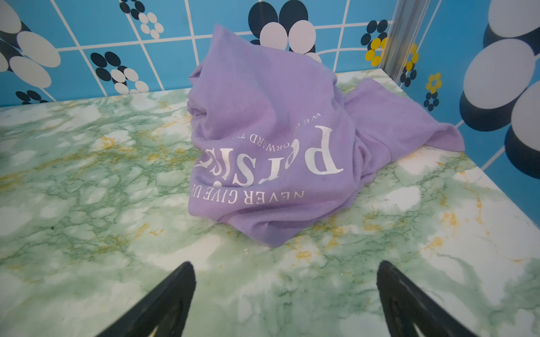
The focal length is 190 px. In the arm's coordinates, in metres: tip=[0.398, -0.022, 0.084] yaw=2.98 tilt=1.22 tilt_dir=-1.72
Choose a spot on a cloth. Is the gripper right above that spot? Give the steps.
Cloth: pixel (295, 144)
Going straight down, the gripper lands at: (284, 299)
Offset right in the picture ≈ 0.014 m
Offset up in the picture ≈ 0.109 m
Picture right, in the arm's axes = (cos(yaw), sin(yaw)) = (cos(2.98), sin(2.98)) = (-0.987, 0.161)
Picture up, in the arm's axes = (-sin(yaw), cos(yaw)) = (-0.161, -0.987)
Move = offset right × picture right + offset up × picture up = 0.014 × (-0.987, 0.161) + 0.109 × (-0.161, -0.987) = (-0.031, -0.105) m
Target = tip + move = (0.398, -0.022) + (-0.031, -0.105) = (0.367, -0.127) m
Length of the move = √((-0.031)² + (-0.105)²) = 0.109 m
Lined up (within 0.02 m)? 0.109 ≥ 0.02, so no
